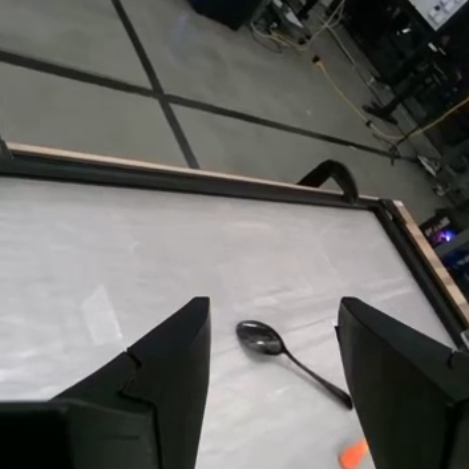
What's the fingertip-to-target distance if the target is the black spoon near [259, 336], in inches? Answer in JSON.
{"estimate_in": 14.2}
